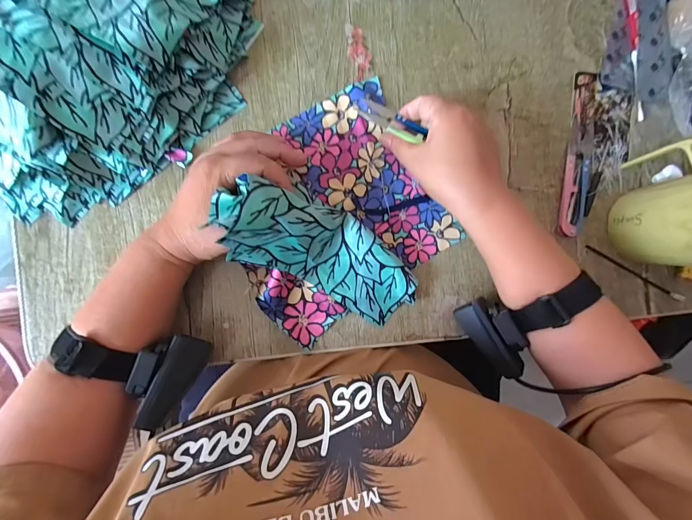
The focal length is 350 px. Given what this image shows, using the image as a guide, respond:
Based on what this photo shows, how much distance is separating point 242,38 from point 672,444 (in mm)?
427

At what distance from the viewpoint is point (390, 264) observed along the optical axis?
1.035 feet

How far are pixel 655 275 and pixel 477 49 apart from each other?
290 mm

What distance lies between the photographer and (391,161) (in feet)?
1.096

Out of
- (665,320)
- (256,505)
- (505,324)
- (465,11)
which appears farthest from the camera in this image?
(665,320)

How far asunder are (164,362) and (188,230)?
101mm

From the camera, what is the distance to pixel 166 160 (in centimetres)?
31.7

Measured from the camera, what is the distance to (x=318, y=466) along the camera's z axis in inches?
8.05

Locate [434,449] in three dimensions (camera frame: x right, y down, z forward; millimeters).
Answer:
(48, 104, 191)

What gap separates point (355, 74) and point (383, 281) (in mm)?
199

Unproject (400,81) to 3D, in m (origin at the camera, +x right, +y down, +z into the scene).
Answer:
(0.053, -0.172, 0.335)

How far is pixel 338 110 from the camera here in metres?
0.331

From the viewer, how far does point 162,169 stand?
0.319 m

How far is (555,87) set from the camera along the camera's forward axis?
346 millimetres

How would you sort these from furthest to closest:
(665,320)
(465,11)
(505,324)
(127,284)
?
(665,320), (465,11), (505,324), (127,284)

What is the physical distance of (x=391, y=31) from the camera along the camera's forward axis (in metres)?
0.335

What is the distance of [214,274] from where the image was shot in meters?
0.323

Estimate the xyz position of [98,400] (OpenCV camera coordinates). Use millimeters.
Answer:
(-175, 99, 247)

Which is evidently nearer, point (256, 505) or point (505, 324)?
point (256, 505)

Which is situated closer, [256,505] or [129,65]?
[256,505]

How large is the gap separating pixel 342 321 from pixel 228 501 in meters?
0.173

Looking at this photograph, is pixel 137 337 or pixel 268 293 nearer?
pixel 137 337

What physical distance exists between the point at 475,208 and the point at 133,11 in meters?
0.303
